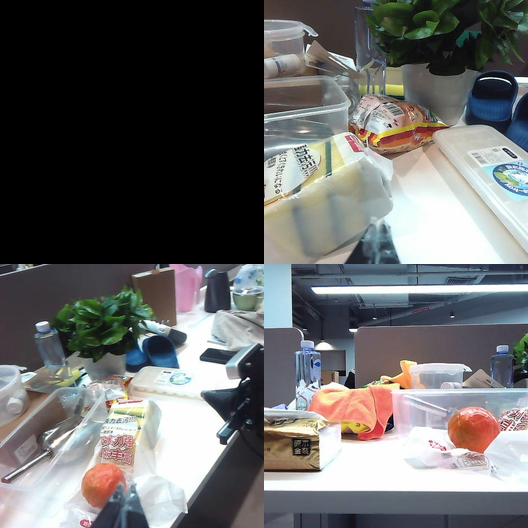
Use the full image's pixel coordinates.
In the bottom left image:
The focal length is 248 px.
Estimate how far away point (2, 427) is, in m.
0.556
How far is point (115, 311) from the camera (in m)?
0.657
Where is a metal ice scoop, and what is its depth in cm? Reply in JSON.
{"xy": [55, 436], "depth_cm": 57.1}
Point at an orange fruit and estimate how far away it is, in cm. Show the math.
Pixel: (102, 483)
Edges: (85, 497), (119, 468)
Apparent span = √((119 - 85)² + (497 - 468)²) = 45 px
Real span ≈ 7.9 cm
Depth = focal length × real span / apparent span = 248 × 7.9 / 45 = 43.5 cm
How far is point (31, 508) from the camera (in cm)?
46.2
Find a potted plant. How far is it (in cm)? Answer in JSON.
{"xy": [105, 322], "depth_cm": 64.2}
